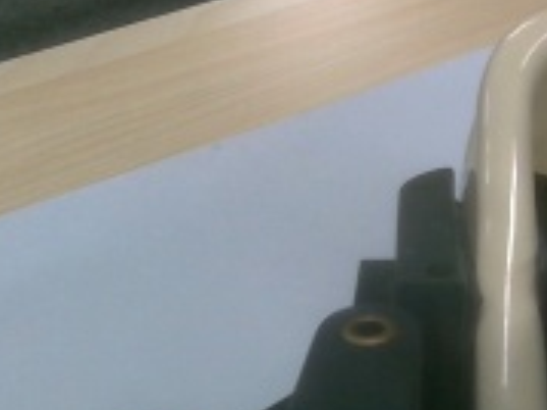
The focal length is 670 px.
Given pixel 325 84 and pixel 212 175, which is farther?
pixel 325 84

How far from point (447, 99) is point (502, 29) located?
0.258ft

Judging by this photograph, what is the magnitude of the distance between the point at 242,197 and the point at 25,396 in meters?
0.096

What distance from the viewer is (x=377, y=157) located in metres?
0.265

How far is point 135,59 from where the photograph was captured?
333 millimetres

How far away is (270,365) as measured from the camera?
0.227 m

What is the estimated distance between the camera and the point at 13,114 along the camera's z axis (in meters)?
0.323

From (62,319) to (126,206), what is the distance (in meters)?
0.046

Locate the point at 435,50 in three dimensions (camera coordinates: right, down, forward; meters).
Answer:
(0.080, -0.077, 0.321)

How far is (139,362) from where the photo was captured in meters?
0.234

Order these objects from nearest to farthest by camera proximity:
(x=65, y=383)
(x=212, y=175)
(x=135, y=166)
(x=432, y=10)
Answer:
(x=65, y=383) → (x=212, y=175) → (x=135, y=166) → (x=432, y=10)

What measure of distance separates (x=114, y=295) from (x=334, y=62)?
0.150 meters

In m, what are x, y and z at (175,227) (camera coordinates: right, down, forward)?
(-0.034, 0.008, 0.258)

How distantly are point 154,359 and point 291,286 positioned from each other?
51 millimetres

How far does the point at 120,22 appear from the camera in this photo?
1.274 meters

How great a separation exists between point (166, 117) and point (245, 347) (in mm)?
126

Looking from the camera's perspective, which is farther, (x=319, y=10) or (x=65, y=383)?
(x=319, y=10)

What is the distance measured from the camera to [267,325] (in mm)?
234

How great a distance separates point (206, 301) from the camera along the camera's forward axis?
0.793 feet

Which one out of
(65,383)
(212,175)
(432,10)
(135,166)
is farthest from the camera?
(432,10)

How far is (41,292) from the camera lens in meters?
0.251

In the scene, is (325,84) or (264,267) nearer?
(264,267)

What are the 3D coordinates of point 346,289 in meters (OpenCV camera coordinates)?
(0.027, 0.030, 0.237)
